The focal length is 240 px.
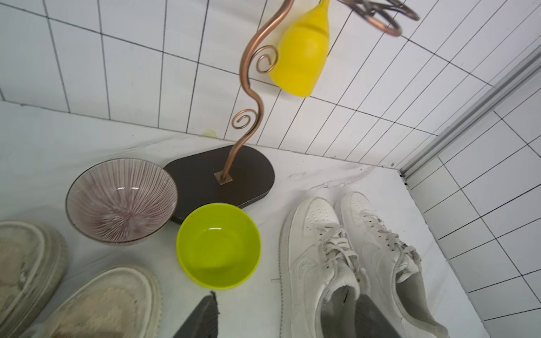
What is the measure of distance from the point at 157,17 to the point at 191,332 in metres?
0.384

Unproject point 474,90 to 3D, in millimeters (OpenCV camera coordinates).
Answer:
(501, -180, 561)

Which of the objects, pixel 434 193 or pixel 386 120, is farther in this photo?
pixel 434 193

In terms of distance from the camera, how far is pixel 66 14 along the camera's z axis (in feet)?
1.043

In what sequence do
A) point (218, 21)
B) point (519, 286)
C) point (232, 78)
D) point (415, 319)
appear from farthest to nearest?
1. point (519, 286)
2. point (232, 78)
3. point (218, 21)
4. point (415, 319)

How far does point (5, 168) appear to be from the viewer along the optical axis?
0.318m

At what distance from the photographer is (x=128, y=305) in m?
0.241

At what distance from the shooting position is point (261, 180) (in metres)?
0.449

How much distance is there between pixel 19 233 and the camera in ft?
0.792

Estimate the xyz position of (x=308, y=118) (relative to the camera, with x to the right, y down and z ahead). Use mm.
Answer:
(88, -105, 528)

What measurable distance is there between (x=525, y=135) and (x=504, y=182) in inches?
4.23

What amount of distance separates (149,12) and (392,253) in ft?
1.558

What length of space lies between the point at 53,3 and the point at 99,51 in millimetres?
62

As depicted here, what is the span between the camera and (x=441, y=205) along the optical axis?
65.7cm

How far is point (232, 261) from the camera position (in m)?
0.349

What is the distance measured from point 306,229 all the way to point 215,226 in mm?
145

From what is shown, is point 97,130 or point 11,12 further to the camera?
point 97,130

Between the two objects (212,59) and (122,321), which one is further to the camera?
(212,59)

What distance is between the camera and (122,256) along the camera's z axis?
30.7 cm

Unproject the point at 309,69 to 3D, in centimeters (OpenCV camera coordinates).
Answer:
(6.0, -13.9, 35.3)

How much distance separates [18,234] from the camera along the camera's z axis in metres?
0.240

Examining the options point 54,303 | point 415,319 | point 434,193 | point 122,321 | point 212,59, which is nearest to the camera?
point 122,321

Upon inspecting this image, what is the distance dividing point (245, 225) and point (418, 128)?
544 millimetres
